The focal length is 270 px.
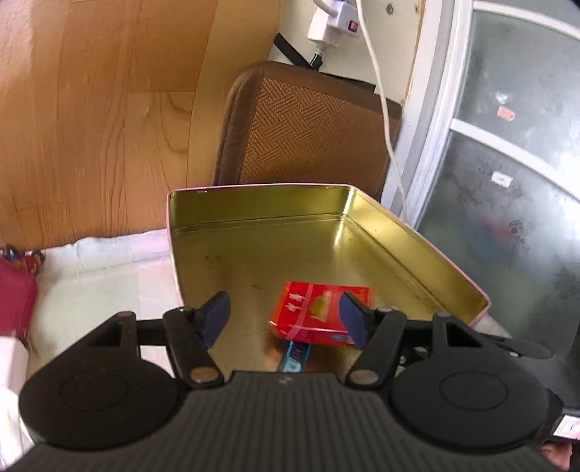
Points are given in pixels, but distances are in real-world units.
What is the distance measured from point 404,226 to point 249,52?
328mm

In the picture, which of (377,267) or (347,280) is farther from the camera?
(377,267)

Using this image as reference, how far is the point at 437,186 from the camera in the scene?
19.37 inches

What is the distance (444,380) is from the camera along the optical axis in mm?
51

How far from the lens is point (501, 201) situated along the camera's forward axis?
368 mm

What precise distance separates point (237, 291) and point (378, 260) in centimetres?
22.8

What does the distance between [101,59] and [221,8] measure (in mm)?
156

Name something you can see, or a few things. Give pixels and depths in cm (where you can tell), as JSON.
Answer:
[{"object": "white cable", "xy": [385, 110]}, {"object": "wooden panel", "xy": [109, 119], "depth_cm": 25.8}, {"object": "frosted window", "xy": [507, 163]}]

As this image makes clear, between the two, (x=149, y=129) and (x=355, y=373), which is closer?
(x=355, y=373)

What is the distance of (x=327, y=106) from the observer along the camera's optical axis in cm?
38.4

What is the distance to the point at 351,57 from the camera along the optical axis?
15.21 inches

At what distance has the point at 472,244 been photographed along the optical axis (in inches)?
17.16

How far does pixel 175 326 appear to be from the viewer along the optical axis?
3.26 inches

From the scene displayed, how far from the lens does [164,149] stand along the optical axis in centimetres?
32.5

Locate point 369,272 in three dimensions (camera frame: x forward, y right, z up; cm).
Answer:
(37.4, 12.3, -5.6)

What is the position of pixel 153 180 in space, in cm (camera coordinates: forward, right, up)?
(34.1, -18.3, 7.4)

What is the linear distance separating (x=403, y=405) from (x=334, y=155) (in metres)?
0.442

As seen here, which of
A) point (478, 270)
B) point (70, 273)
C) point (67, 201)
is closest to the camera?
point (70, 273)
